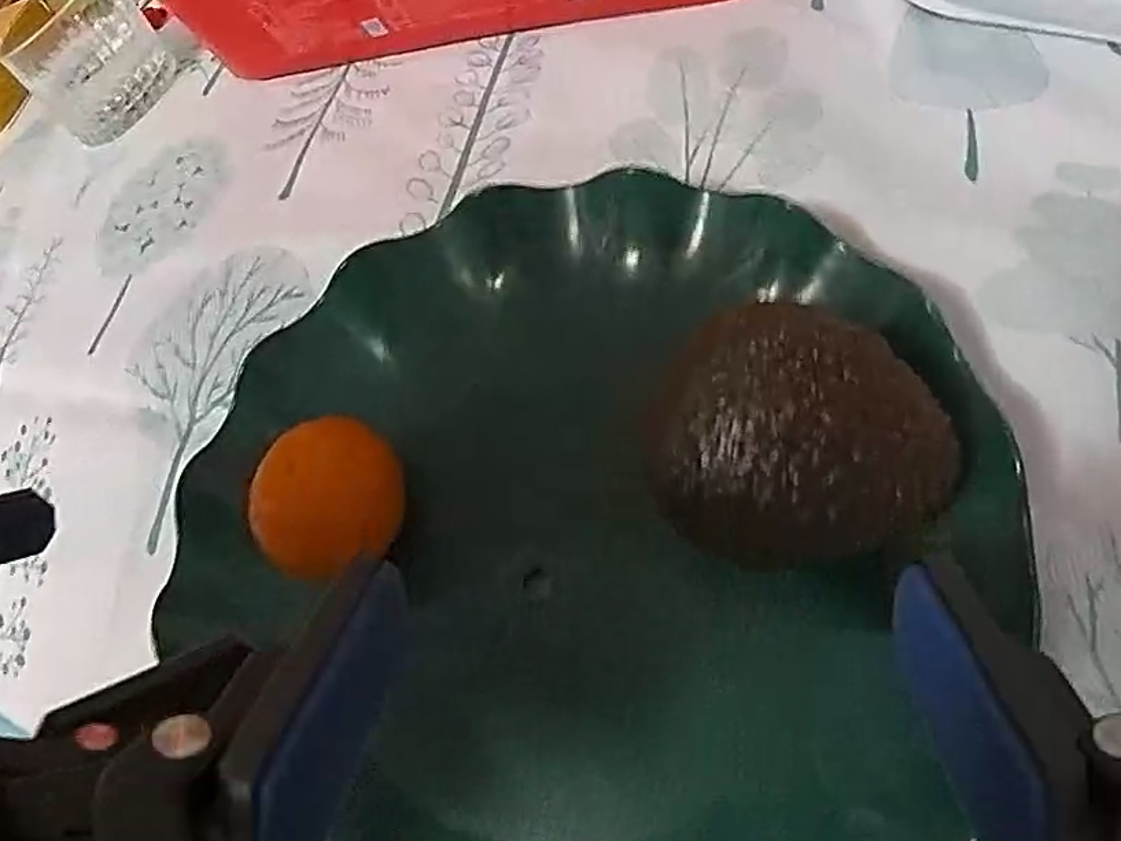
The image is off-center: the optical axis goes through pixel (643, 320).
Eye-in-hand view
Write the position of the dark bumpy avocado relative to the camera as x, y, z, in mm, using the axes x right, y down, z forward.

(29, 20, 167)

